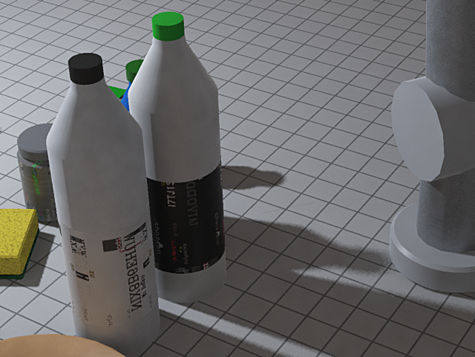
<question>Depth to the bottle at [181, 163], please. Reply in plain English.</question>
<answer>The range from the camera to the bottle at [181, 163] is 104.6 cm.</answer>
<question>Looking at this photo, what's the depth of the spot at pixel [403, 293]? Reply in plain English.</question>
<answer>The picture puts the spot at pixel [403, 293] at a depth of 114.7 cm.</answer>
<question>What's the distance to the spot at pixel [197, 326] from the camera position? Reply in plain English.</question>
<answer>The picture puts the spot at pixel [197, 326] at a depth of 111.3 cm.</answer>
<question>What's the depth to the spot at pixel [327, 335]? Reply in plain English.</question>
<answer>The camera depth at the spot at pixel [327, 335] is 109.7 cm.</answer>
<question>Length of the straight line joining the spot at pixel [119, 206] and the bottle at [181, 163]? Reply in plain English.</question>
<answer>From the spot at pixel [119, 206] to the bottle at [181, 163] it is 9.1 cm.</answer>
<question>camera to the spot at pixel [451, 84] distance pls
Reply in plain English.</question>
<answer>The spot at pixel [451, 84] sits 104.3 cm from the camera.</answer>
